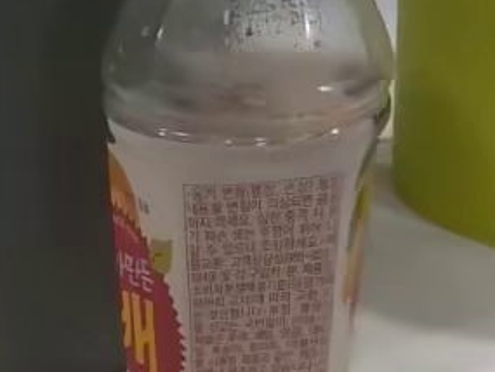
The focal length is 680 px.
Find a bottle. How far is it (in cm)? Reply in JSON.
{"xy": [244, 94], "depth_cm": 13.5}
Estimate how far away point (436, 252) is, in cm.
35.3
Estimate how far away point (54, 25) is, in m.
0.195
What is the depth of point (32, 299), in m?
0.252
